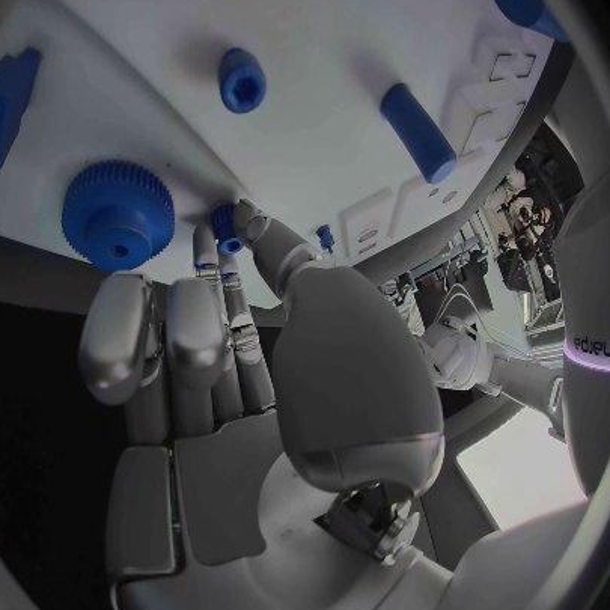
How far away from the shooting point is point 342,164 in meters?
0.118

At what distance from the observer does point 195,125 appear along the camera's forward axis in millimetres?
59

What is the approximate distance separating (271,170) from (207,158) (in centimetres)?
3.5

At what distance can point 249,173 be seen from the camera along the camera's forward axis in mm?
96

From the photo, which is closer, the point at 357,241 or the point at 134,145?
the point at 134,145

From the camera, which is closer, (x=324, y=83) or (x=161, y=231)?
(x=324, y=83)

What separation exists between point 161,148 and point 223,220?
5.1 cm

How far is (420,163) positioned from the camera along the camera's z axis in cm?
7.1

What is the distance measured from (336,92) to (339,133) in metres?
0.023

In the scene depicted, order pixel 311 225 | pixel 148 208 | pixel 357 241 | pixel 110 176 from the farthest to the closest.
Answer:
1. pixel 357 241
2. pixel 311 225
3. pixel 148 208
4. pixel 110 176

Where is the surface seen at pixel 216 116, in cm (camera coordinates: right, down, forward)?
(-3.2, -5.8, 6.0)

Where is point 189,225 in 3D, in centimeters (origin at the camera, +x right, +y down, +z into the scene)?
(-7.4, -4.2, 11.3)

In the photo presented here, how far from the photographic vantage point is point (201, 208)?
0.351ft

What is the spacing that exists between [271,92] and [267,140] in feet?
0.071

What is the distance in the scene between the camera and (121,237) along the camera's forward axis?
66mm

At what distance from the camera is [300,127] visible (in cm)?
8.2

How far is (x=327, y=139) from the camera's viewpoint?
9.4 centimetres

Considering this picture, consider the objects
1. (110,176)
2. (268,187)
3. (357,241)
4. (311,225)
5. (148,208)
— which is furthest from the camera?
(357,241)

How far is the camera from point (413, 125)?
67 mm

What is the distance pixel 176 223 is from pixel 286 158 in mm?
75

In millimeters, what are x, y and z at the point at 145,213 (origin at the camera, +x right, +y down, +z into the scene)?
(-74, -35, 72)

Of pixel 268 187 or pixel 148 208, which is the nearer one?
pixel 148 208

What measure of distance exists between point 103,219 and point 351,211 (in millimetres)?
180
